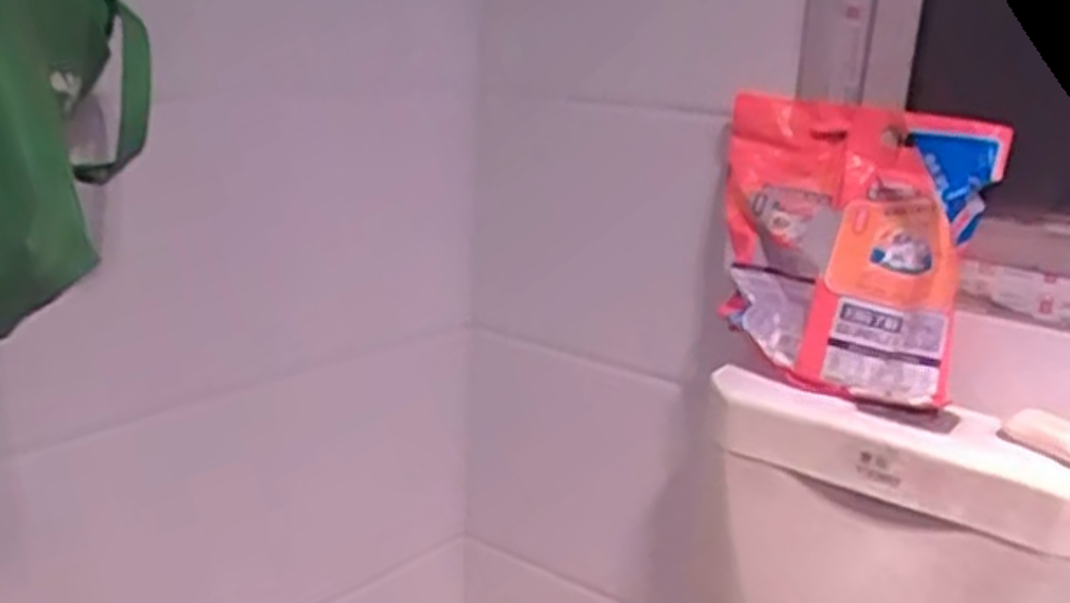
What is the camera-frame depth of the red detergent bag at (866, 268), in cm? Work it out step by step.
Opposite edges: (875, 107), (833, 395)
Physical size parallel to the image plane ≈ 27.8 cm
Apparent size = √((875 - 833)² + (395 - 107)²) = 291 px
Focal length ≈ 1030 px
Distance = focal length · physical size / apparent size = 1030 · 27.8 / 291 = 98.4 cm
